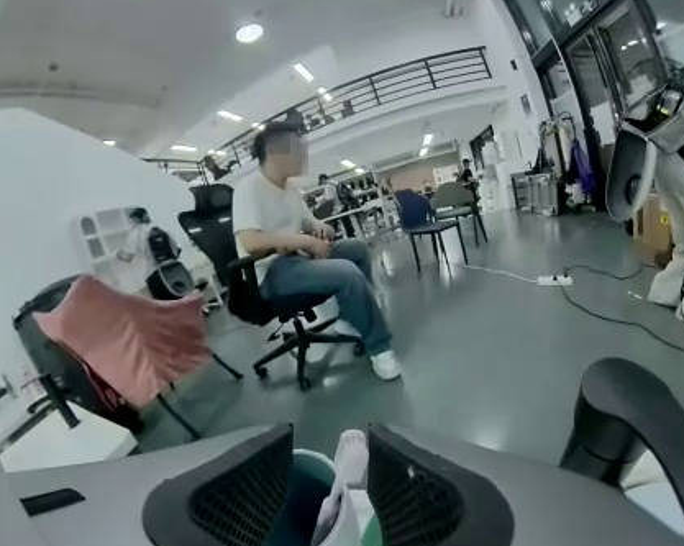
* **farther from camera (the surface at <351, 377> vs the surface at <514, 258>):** The surface at <514, 258>
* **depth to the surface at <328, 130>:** 509 centimetres
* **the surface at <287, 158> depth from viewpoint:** 107 centimetres
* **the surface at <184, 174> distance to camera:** 550 centimetres
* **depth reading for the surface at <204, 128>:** 553 centimetres
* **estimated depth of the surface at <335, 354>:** 137 centimetres
